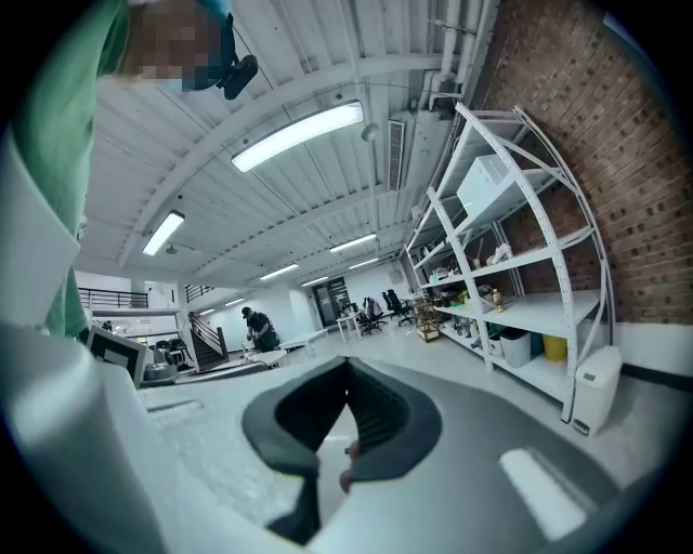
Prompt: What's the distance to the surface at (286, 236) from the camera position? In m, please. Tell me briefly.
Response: Around 3.41 m.

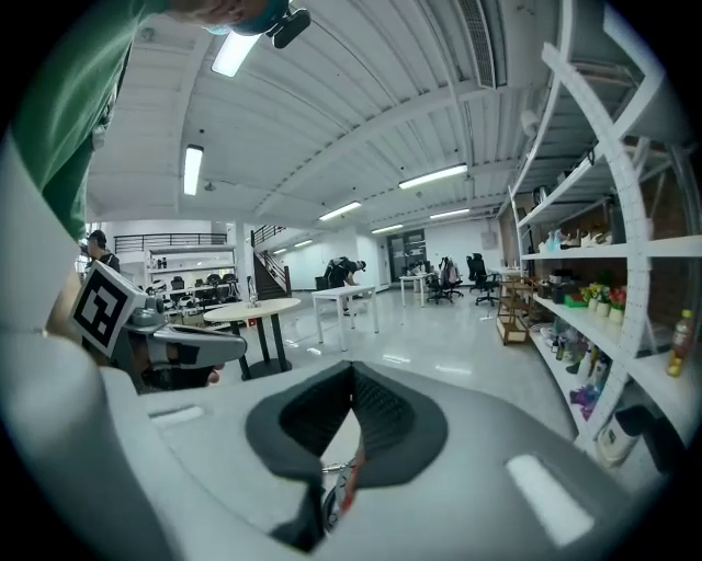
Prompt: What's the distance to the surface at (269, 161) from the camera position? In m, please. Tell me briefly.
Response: Around 2.14 m.

